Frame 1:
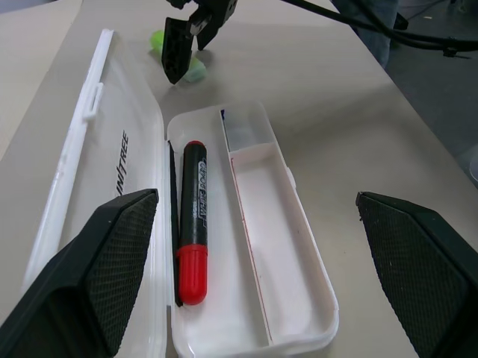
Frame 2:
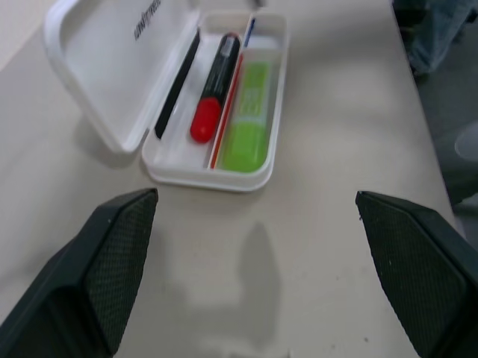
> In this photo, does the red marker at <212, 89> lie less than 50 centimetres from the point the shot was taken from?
yes
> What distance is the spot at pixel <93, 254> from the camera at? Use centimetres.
approximately 6.1 centimetres
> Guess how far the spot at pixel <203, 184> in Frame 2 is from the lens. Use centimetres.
approximately 19.7 centimetres
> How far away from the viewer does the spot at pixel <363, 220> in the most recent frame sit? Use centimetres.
approximately 10.2 centimetres
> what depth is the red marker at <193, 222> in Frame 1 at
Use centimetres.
approximately 16.7 centimetres
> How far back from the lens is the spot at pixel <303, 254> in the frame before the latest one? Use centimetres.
approximately 15.2 centimetres
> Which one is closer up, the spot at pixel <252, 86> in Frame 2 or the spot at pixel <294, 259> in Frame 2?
the spot at pixel <294, 259> in Frame 2
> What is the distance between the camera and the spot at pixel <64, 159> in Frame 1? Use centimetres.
approximately 8.0 centimetres
